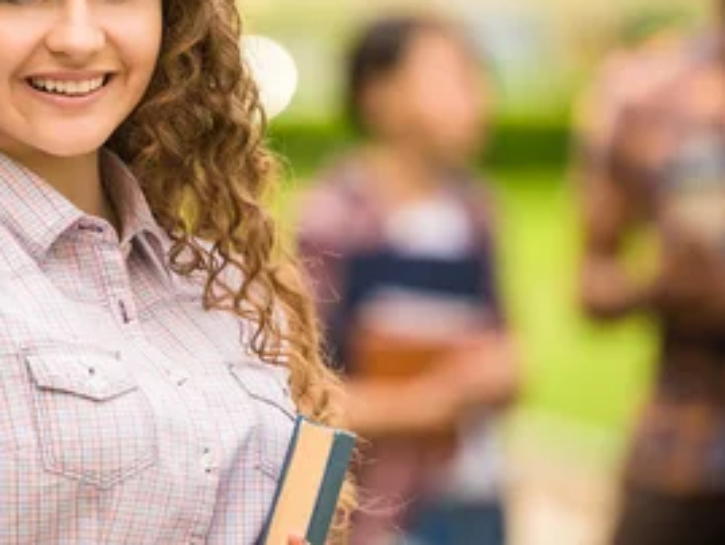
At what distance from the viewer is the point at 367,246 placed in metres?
8.55

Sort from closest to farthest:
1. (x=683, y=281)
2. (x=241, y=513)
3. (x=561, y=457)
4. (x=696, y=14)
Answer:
(x=241, y=513) < (x=683, y=281) < (x=561, y=457) < (x=696, y=14)

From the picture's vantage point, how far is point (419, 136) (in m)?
8.68

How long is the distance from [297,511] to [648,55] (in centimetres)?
479

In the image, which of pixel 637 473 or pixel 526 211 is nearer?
pixel 637 473

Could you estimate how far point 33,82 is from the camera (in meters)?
4.00

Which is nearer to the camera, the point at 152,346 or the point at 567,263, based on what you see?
the point at 152,346

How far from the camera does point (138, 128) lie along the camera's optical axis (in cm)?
433

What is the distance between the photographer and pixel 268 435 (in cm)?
407

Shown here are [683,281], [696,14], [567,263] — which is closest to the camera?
[683,281]

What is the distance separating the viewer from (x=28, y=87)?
3.99 m

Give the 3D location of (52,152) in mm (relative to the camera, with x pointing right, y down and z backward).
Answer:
(-285, -110, -4015)

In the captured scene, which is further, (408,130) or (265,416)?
(408,130)

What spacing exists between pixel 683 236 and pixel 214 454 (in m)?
4.41

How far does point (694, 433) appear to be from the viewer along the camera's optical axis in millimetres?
8225

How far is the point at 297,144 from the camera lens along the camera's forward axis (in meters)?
39.5

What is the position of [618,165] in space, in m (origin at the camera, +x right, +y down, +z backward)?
(0.51, -0.21, -8.74)

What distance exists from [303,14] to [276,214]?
4315 cm

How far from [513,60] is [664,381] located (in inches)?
1506

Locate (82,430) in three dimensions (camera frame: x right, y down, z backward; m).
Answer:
(-0.25, 0.14, -3.83)

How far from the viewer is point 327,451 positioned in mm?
3976

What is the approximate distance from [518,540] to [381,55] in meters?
6.53

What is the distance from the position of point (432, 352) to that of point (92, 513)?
4.72 metres
